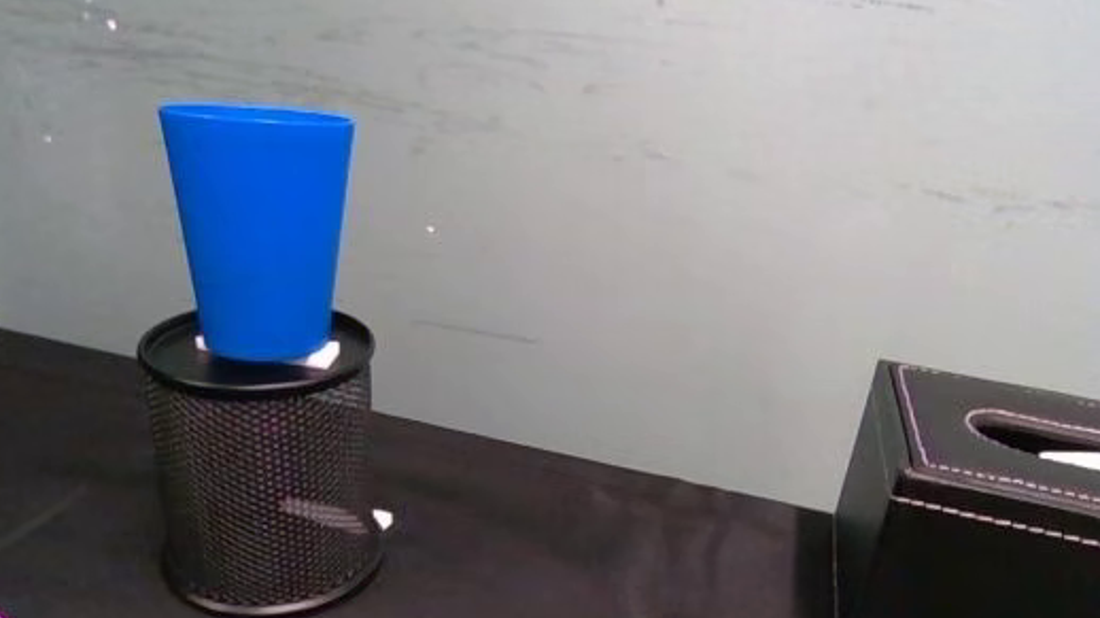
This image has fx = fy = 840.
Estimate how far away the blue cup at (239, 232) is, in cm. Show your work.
Actual span: about 5.1 cm
Endpoints: (183, 232), (340, 232)
Span in the image = 340 - 183 = 157 px
Distance = focal length * actual span / span in the image = 840 * 5.1 / 157 = 27.3 cm
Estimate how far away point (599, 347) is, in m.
0.762
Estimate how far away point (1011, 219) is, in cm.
64.1
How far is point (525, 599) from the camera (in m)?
0.342
